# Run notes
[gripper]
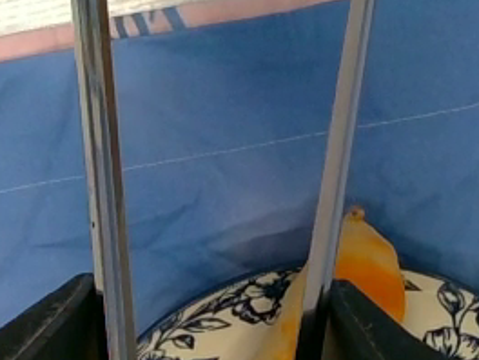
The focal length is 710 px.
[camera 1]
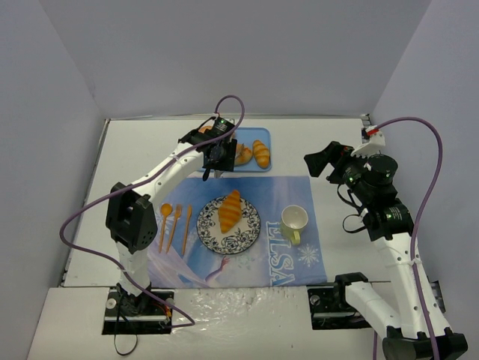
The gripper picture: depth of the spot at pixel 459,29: 27 cm
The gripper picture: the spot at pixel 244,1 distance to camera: 26 cm
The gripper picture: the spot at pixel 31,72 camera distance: 26 cm
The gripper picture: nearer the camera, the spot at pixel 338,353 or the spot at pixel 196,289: the spot at pixel 338,353
